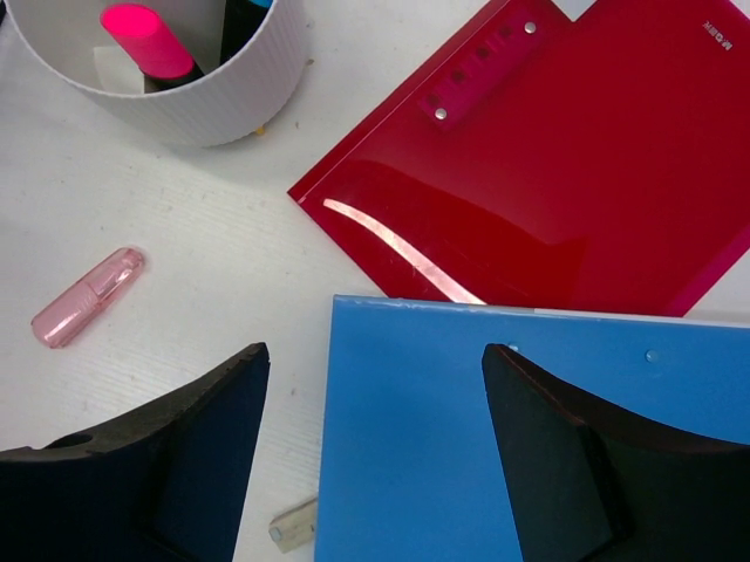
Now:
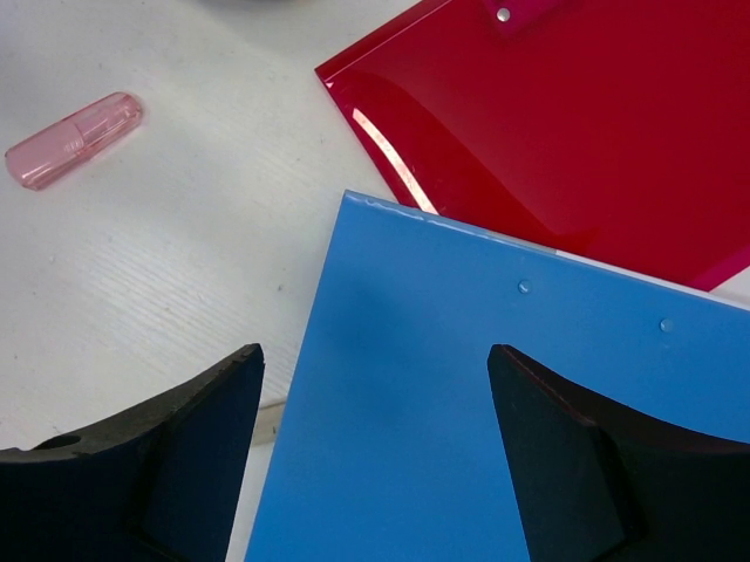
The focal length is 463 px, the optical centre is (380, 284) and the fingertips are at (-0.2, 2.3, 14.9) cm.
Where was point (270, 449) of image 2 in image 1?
[312, 546]
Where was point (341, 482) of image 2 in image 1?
out of view
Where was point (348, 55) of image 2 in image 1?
[314, 173]
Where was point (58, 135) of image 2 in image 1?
[74, 296]
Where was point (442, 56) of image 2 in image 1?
[396, 158]
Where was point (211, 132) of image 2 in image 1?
[206, 265]
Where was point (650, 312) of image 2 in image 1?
[634, 346]
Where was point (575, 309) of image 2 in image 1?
[564, 358]
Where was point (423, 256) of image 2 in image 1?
[416, 339]
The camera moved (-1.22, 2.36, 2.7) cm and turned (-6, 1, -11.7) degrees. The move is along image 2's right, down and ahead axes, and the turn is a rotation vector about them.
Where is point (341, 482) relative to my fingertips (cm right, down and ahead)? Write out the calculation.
Same point in image 1: out of view, so can't triangulate
Depth by eye ≈ 26.7 cm
Right of the camera ≈ -2.3 cm
Down from the camera ≈ 11.6 cm
Offset = (right, down, depth) − fingertips = (-2.3, 11.6, 26.7) − (-0.2, 2.3, 14.9) = (-2.1, 9.3, 11.8) cm
Would the fingertips close on that exact spot? no
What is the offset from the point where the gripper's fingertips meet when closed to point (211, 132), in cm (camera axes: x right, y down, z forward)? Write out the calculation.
Same point in image 1: (206, 265)
Lens distortion: small
Without the rotation = (206, 265) rotated by (6, -1, 11.7) degrees = (207, 179)
Disparity in y = 179 − 132 = 47 px
Pixels from centre = 179 − 284 = -105 px
Depth = (focal length × move down − pixels from centre × move ahead) / disparity = (463 × 2.36 − (-105) × 2.7) / 47 = (1092.68 − (-283.5)) / 47 = 1376.18 / 47 = 29.3 cm
Right of the camera = (x − centre x) × depth / focal length = (211 − 380) × 29.3 / 463 = -10.7 cm
Down from the camera = (y − centre y) × depth / focal length = (132 − 284) × 29.3 / 463 = -9.6 cm
Offset = (right, down, depth) − fingertips = (-10.7, -9.6, 29.3) − (-0.2, 2.3, 14.9) = (-10.5, -11.9, 14.4) cm
Would the fingertips close on that exact spot? no
